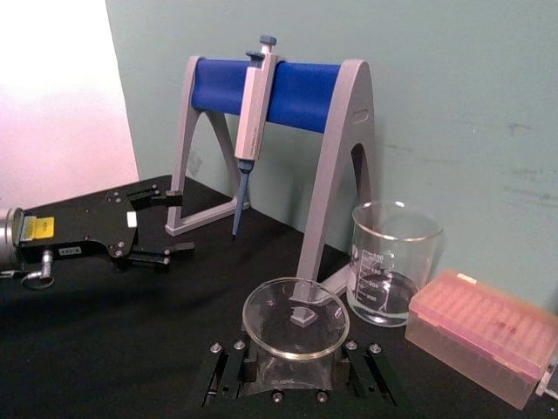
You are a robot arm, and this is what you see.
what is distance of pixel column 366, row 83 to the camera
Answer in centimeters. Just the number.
33.3
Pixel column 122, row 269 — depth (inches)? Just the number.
12.6
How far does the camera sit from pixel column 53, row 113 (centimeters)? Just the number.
89.1
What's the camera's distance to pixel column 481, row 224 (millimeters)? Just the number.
367
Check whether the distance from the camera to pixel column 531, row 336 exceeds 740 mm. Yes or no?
No.
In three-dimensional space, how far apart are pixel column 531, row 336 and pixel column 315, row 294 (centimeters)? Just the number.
26.3
